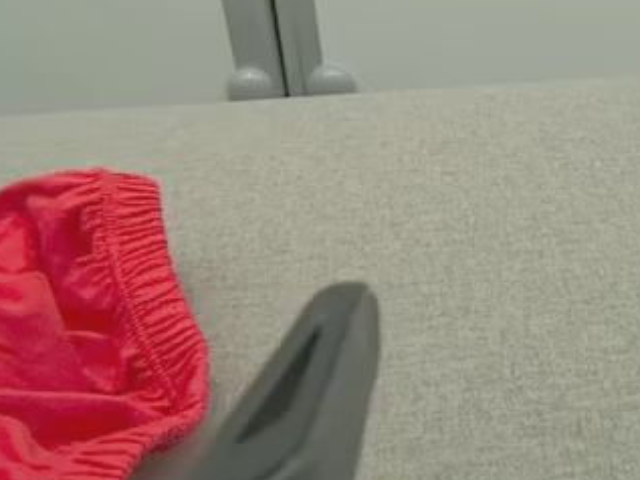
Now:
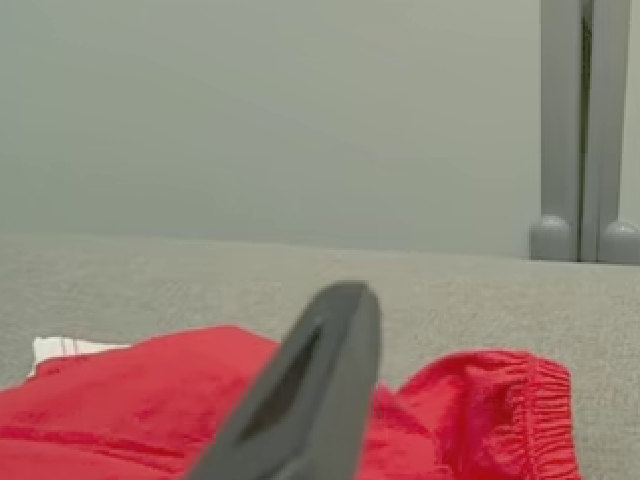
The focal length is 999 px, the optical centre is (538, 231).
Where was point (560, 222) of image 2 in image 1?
[259, 75]
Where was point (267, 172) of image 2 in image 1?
out of view
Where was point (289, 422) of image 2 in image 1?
on the gripper
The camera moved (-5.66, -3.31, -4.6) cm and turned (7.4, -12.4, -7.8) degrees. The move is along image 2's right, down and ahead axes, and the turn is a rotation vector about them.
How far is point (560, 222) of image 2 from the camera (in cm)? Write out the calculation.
Same point in image 1: (259, 75)
Lens distortion: small
Without the rotation = (259, 75) rotated by (-7.4, 12.4, 7.8) degrees = (498, 188)
Parallax in x = 498 − 560 = -62 px
Pixels from centre = 498 − 538 = -40 px
Depth = (focal length × move right − pixels from centre × move ahead) / parallax = (999 × (-5.66) − (-40) × (-4.6)) / (-62) = (-5654.34 − 184) / (-62) = -5838.34 / (-62) = 94.2 cm
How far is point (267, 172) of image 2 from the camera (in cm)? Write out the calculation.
Same point in image 1: out of view, so can't triangulate
Depth by eye ≈ 94.6 cm
